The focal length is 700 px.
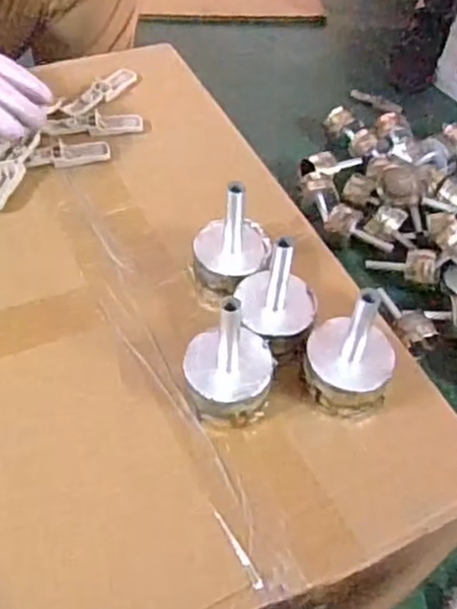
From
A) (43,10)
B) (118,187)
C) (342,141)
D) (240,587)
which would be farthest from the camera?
(342,141)

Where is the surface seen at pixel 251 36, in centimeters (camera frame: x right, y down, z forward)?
(5.0, -59.4, 150.6)

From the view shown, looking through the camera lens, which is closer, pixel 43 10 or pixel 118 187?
pixel 118 187

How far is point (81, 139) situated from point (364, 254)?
56.7cm

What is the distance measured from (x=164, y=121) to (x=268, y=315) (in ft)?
0.915

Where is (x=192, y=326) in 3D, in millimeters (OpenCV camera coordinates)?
(-28, 16, 556)

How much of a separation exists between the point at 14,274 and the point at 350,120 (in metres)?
0.838

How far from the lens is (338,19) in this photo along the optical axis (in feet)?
6.070

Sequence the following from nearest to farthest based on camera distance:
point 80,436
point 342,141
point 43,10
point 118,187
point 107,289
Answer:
point 80,436 < point 107,289 < point 118,187 < point 43,10 < point 342,141

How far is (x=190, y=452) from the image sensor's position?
0.491 meters

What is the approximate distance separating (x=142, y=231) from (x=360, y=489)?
289 millimetres

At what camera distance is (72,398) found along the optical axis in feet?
1.679

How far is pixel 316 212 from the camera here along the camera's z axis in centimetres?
115.2

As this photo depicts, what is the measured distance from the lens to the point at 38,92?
622 mm

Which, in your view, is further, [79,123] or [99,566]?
[79,123]

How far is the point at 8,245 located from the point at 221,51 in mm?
1022

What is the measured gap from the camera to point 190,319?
1.841 feet

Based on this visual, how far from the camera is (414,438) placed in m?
0.509

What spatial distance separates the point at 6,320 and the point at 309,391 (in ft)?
0.807

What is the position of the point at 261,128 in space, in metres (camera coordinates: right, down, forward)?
(0.065, -0.353, 1.380)

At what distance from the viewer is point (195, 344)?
0.499 meters

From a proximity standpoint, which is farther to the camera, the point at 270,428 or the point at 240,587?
the point at 270,428

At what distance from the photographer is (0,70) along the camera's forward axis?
1.959 feet
